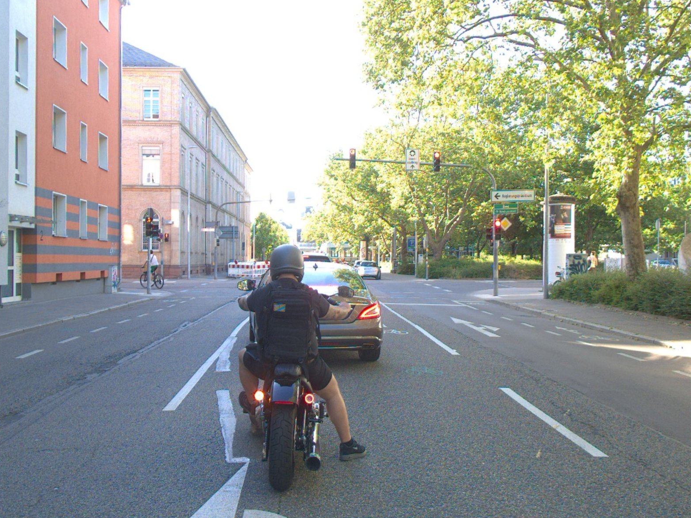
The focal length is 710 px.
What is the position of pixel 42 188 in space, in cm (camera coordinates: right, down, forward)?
(-946, -210, 2192)

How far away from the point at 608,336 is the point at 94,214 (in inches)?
781

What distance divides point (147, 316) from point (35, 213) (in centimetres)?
554

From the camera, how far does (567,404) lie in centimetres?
778

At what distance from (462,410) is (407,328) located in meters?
8.29

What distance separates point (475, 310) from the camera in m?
22.3

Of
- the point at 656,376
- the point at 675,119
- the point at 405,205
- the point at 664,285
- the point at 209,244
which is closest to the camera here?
the point at 656,376

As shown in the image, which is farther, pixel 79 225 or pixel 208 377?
pixel 79 225

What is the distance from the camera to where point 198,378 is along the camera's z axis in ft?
29.8

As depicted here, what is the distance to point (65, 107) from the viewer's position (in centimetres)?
2397

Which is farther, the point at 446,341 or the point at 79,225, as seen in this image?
the point at 79,225

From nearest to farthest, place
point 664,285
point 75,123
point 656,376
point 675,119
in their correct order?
point 656,376 < point 664,285 < point 675,119 < point 75,123

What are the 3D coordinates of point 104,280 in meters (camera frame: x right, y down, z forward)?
(-9.99, 0.85, 29.22)

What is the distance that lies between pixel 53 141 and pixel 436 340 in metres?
15.5

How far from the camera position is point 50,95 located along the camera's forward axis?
888 inches

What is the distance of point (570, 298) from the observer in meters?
24.9

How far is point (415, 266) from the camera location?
6133 centimetres

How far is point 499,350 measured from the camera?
12073mm

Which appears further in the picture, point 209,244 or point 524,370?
point 209,244

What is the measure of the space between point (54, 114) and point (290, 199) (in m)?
28.4

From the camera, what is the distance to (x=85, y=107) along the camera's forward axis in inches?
1028

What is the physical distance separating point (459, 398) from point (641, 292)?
13.1 m

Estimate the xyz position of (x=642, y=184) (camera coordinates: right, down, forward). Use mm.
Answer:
(10460, -2498, 25386)
